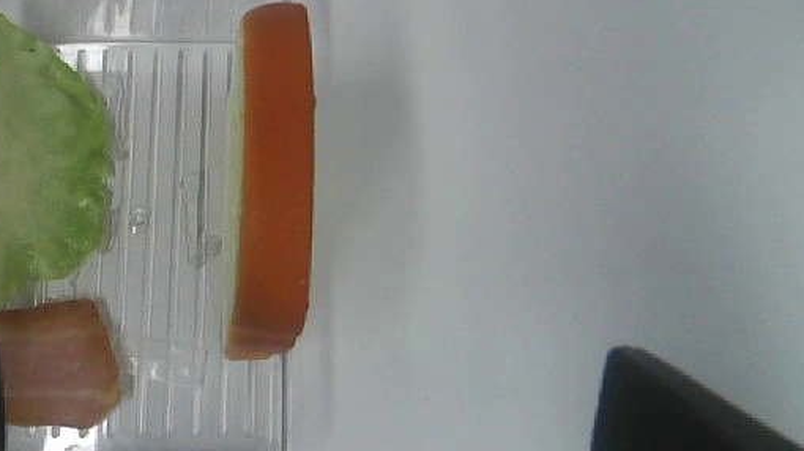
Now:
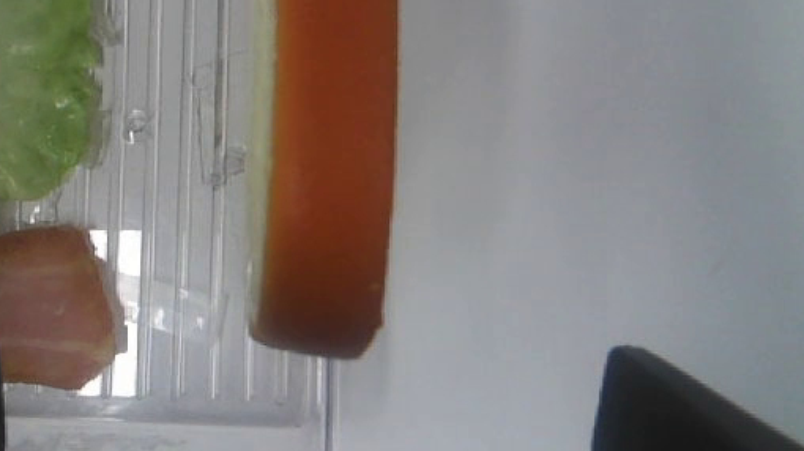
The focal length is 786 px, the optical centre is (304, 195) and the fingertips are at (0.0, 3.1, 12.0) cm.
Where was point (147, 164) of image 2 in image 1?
[146, 250]
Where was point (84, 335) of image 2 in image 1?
[95, 384]
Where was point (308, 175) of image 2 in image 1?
[263, 219]
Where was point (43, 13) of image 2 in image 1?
[71, 137]
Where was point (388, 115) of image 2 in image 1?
[309, 185]
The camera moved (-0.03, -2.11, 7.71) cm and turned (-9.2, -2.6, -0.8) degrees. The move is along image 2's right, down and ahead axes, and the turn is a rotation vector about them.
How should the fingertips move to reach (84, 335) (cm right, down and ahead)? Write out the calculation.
In image 1: (95, 384)
Lens distortion: small
With the camera's turn undone = (95, 384) rotated by (9.2, 2.6, 0.8) degrees = (136, 250)
Parallax in y = 250 - 335 = -85 px
Pixels from centre = 250 - 195 = 55 px
Depth = (focal length × move down - pixels from centre × move ahead) / parallax = (786 × (-2.11) - 55 × 7.71) / (-85) = (-1658.46 - 424.05) / (-85) = -2082.51 / (-85) = 24.5 cm
Right of the camera = (x - centre x) × depth / focal length = (84 - 304) × 24.5 / 786 = -6.9 cm
Down from the camera = (y - centre y) × depth / focal length = (335 - 195) × 24.5 / 786 = 4.4 cm
Offset = (right, down, depth) - fingertips = (-6.9, 4.4, 24.5) - (0.0, 3.1, 12.0) = (-6.9, 1.3, 12.5) cm
Between the fingers? no
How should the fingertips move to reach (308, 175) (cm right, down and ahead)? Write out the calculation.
In image 1: (263, 219)
Lens distortion: small
With the camera's turn undone = (263, 219) rotated by (9.2, 2.6, 0.8) degrees = (299, 92)
Parallax in y = 92 - 175 = -83 px
Pixels from centre = 92 - 195 = -103 px
Depth = (focal length × move down - pixels from centre × move ahead) / parallax = (786 × (-2.11) - (-103) × 7.71) / (-83) = (-1658.46 - (-794.13)) / (-83) = -864.33 / (-83) = 10.4 cm
Right of the camera = (x - centre x) × depth / focal length = (308 - 304) × 10.4 / 786 = 0.1 cm
Down from the camera = (y - centre y) × depth / focal length = (175 - 195) × 10.4 / 786 = -0.3 cm
Offset = (right, down, depth) - fingertips = (0.1, -0.3, 10.4) - (0.0, 3.1, 12.0) = (0.1, -3.4, -1.6) cm
Between the fingers? no
